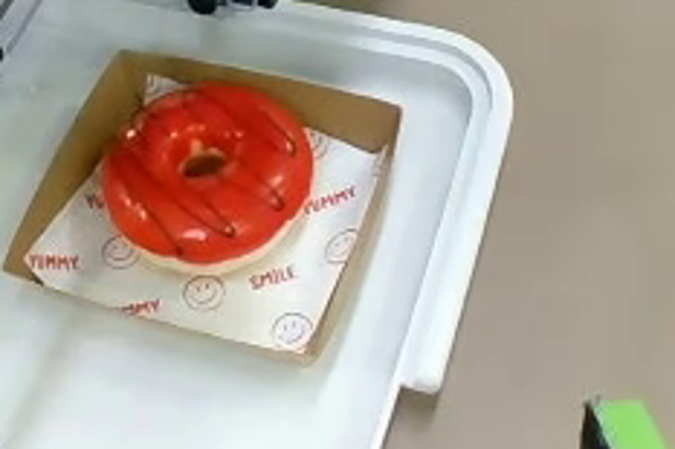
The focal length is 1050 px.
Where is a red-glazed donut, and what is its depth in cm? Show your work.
Location: (207, 175)
Edges: (143, 249), (274, 99)
Size in pixels = sqrt((274 - 143)^2 + (249 - 99)^2) = 199 px
Real size: about 9.2 cm
Depth = focal length * real size / size in pixels = 1050 * 9.2 / 199 = 48.5 cm
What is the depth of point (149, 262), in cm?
45.3
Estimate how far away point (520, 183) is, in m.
0.479
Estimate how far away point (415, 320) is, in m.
0.413
